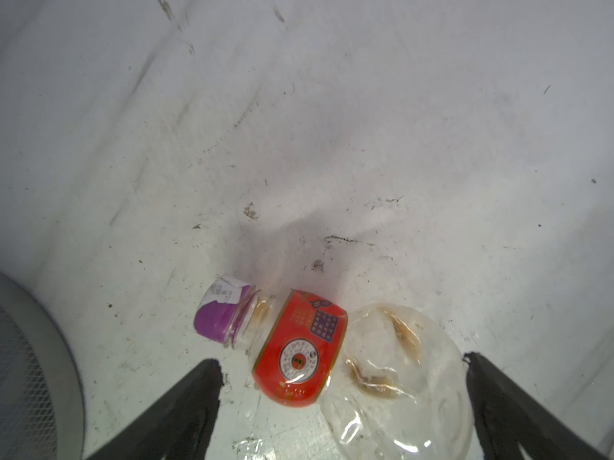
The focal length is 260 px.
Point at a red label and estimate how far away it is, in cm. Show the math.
Pixel: (296, 358)
Opposite edges: (269, 335), (332, 366)
Span in the image = √((332 − 269)² + (366 − 335)²) = 70 px
Real span ≈ 3.4 cm
Depth = focal length × real span ÷ span in the image = 260 × 3.4 ÷ 70 = 12.6 cm
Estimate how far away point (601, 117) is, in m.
0.16
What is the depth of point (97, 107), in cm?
17.1
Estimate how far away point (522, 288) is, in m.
0.17
